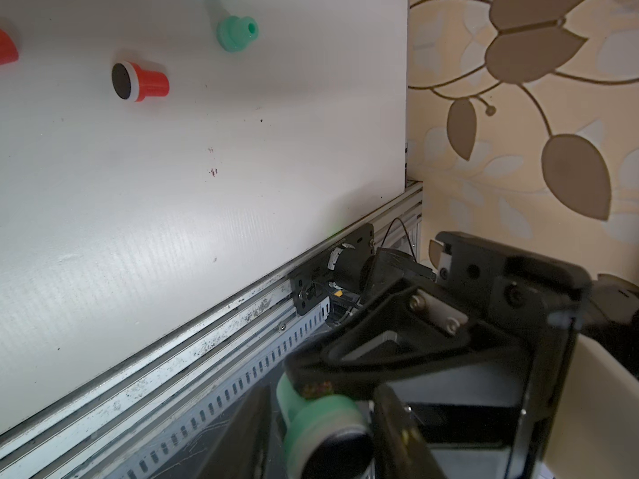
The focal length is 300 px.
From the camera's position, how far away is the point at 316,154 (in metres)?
0.407

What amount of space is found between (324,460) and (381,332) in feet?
0.184

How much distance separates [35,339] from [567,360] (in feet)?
1.085

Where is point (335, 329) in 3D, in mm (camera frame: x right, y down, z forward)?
(7, 34, 122)

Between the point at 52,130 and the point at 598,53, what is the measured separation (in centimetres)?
65.4

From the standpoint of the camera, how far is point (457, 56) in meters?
0.543

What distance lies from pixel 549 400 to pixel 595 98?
526 millimetres

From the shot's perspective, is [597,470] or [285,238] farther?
[285,238]

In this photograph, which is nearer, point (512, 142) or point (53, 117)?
point (53, 117)

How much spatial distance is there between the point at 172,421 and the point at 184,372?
4.7 cm

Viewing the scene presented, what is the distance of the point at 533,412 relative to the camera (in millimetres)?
115

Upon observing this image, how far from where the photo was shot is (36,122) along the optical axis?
0.668 feet

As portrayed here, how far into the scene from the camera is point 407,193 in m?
0.627

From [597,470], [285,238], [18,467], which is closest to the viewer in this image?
[597,470]

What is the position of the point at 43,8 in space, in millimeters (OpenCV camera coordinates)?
(-181, -141, 194)

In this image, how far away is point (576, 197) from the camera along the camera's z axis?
498 millimetres

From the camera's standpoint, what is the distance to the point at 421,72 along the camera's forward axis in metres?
0.593

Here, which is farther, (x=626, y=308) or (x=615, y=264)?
(x=615, y=264)

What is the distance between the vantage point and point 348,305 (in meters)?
0.445

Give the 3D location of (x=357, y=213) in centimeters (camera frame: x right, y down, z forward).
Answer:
(6.6, -4.2, 51.0)

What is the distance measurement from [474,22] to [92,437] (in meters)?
0.741

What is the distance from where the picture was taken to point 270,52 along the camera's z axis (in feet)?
1.054

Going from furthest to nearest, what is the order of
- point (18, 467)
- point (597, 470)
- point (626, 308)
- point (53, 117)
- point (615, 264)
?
point (615, 264), point (18, 467), point (53, 117), point (626, 308), point (597, 470)
